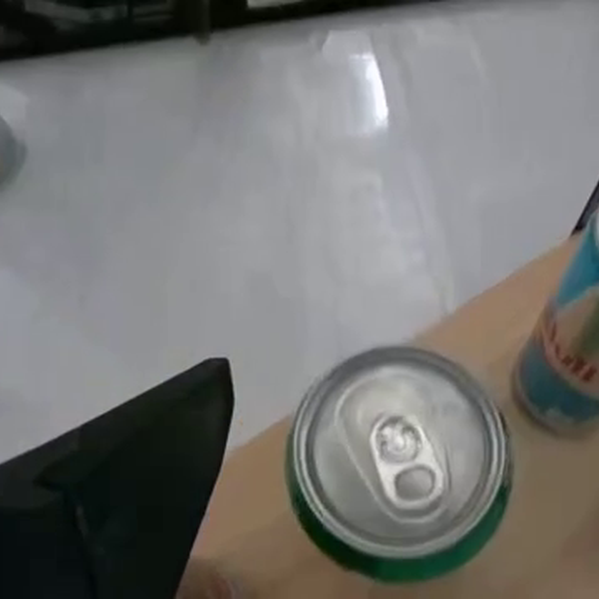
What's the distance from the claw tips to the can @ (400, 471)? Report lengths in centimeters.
3.9 cm.
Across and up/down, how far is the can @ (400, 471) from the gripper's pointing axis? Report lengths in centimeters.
0.4 cm left and 3.4 cm down.
